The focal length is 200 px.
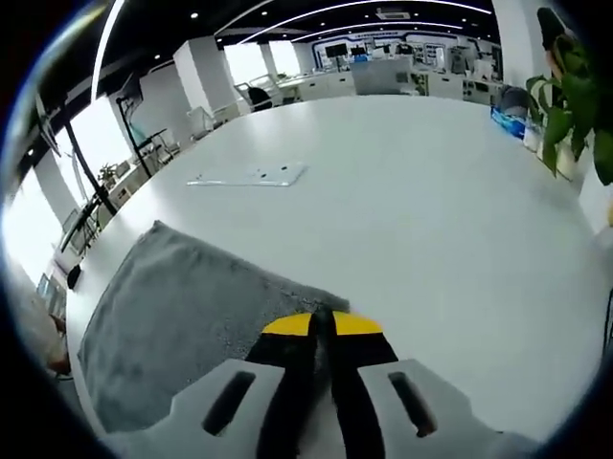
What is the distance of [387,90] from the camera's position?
1645 mm

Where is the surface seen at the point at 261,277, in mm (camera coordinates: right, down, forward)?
(-47, 45, 160)

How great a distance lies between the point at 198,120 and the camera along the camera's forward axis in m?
2.586

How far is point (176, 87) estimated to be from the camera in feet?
10.092

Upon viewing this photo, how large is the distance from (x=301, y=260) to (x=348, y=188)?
0.103 m

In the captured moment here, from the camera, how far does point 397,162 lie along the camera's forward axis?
0.248 m

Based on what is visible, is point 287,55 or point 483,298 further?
point 287,55

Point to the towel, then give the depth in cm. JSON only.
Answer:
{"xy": [177, 316], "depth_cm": 14.6}

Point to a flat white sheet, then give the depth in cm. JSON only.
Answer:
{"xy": [250, 175], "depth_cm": 31.2}

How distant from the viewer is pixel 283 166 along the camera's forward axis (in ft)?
1.002

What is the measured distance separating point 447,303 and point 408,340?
0.038 m

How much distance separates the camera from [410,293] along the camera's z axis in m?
0.125

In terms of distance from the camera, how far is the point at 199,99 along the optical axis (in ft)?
10.463

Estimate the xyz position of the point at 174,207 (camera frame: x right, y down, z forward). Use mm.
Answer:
(-267, -28, 312)

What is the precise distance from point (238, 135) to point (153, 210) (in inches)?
14.15

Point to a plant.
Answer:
(565, 96)

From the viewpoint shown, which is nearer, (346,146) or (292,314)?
(292,314)

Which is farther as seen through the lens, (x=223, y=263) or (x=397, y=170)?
(x=397, y=170)

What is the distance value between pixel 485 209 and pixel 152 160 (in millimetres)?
2533

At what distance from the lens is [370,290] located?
135 mm
